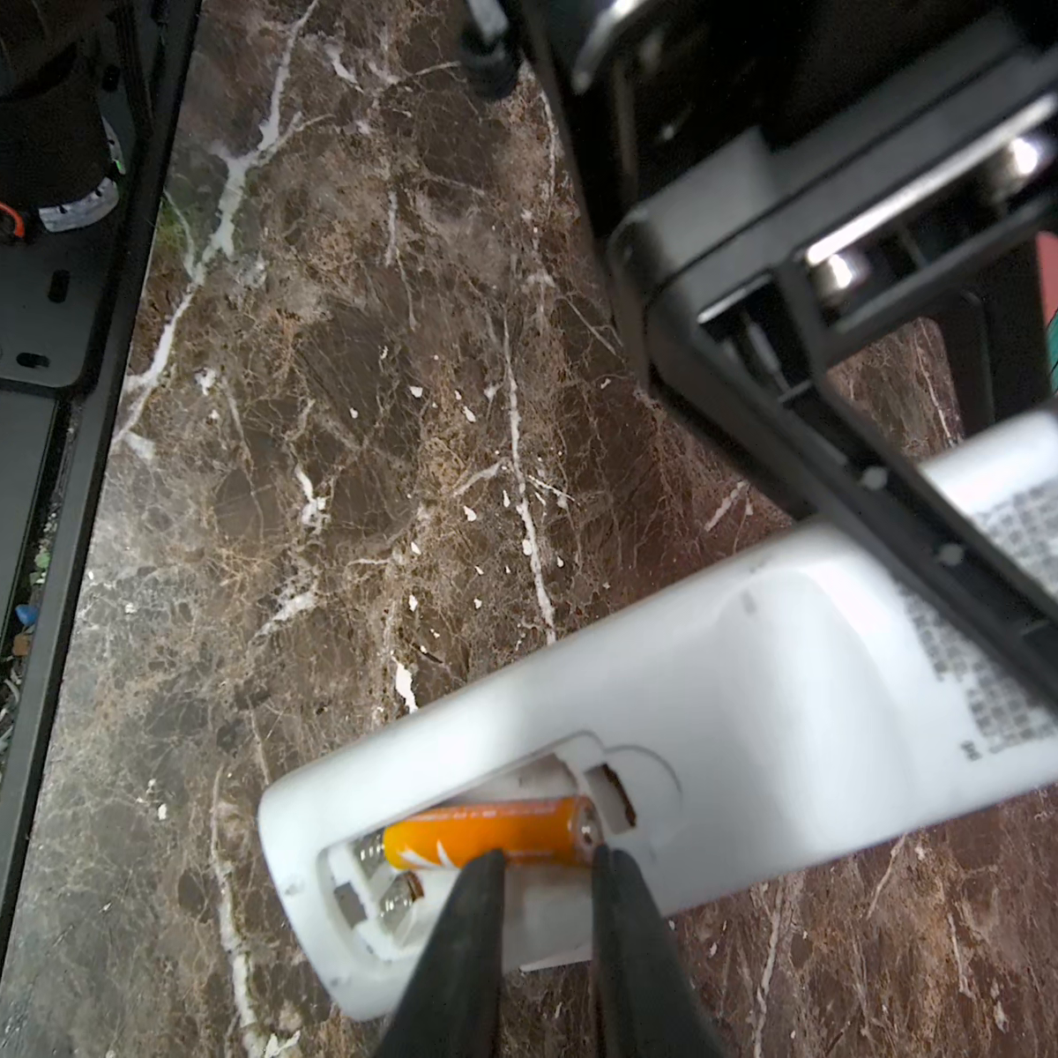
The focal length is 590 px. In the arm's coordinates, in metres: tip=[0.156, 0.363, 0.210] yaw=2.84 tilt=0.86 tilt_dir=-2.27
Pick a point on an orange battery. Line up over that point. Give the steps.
Orange battery: pixel (542, 831)
Spot straight below the gripper: (527, 882)
Error right in the image ~ 0.001 m
Error up in the image ~ 0.008 m
Image right, in the arm's axes = (cos(yaw), sin(yaw)) = (cos(2.84), sin(2.84)) = (-0.955, 0.297)
Image up, in the arm's axes = (-sin(yaw), cos(yaw)) = (-0.297, -0.955)
Move = error right * image right + error up * image up = 0.001 * (-0.955, 0.297) + 0.008 * (-0.297, -0.955) = (-0.003, -0.007) m
New position = tip + move = (0.156, 0.363) + (-0.003, -0.007) = (0.153, 0.356) m
Distance to move = sqrt((-0.003)**2 + (-0.007)**2) = 0.008 m
Lined up before moving (within 0.02 m)? 0.008 < 0.02, so yes
